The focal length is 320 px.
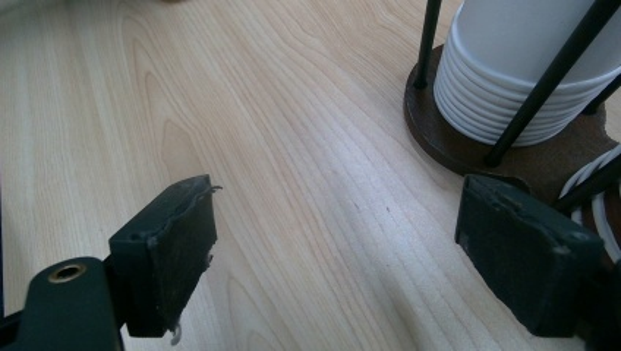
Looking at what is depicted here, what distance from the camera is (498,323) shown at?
146 millimetres

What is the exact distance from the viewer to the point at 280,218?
185 millimetres

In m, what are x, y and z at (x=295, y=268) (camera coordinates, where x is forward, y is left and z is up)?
(0.171, 0.008, -0.050)

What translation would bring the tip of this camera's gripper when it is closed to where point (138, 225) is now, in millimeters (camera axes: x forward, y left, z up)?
(-45, 45, -4)

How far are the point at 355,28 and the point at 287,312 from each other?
210 millimetres

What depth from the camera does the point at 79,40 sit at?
0.293 metres

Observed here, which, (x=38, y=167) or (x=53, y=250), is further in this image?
(x=38, y=167)

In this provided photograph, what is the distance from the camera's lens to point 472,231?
89 mm

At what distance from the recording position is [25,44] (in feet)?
0.992

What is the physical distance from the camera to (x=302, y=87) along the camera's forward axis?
22.9 cm

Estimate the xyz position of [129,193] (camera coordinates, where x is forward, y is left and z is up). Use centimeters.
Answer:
(20.8, 11.8, -1.2)

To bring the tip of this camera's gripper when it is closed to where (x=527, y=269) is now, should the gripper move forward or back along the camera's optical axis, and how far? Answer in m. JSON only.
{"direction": "back", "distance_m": 0.044}

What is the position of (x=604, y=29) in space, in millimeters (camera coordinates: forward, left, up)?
(110, -102, 51)

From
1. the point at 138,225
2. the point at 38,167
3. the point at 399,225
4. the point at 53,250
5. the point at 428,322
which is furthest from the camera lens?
the point at 38,167

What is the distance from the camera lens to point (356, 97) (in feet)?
0.715

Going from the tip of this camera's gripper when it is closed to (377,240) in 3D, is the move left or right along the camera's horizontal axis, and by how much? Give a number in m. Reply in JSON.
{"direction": "right", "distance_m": 0.028}

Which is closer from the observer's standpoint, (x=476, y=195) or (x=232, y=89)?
(x=476, y=195)

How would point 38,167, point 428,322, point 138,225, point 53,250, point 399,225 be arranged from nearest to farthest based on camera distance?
point 138,225 → point 428,322 → point 399,225 → point 53,250 → point 38,167

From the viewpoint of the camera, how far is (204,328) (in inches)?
6.44

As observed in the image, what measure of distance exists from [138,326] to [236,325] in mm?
104

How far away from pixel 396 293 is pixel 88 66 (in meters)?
0.304

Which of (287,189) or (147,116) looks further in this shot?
(147,116)

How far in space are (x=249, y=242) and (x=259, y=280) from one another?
2.2 centimetres

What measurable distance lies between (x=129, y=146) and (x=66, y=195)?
0.168 feet

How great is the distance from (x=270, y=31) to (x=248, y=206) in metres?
0.154

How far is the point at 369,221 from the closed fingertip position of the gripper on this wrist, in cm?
7.2

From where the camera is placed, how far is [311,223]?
182 millimetres
